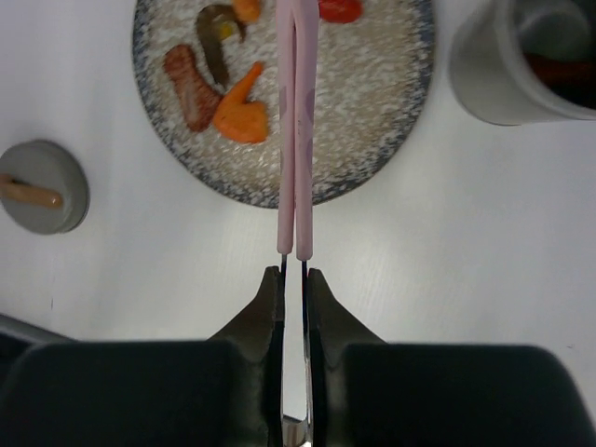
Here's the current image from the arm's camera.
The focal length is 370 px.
Exercise: find the lateral displacement from the fingertips to the brown sausage at (188, 88). Give it in cm. Answer: left: 10.5
am I lined up on the orange chunk at (240, 115) to within 4 cm
Answer yes or no. Answer: No.
How far is the speckled plate at (372, 103) beyond where the jaws currently end, along the gripper axis? Give it in cm. Just the number. Answer: 21.0
In a straight line, how far is the grey lunch box at (484, 84) from the fingertips? Give it in cm. Just the number. Answer: 16.8
How far sideways must you move the gripper to be aligned with the speckled plate at (372, 103)? Give it in cm. Answer: right: 6.6
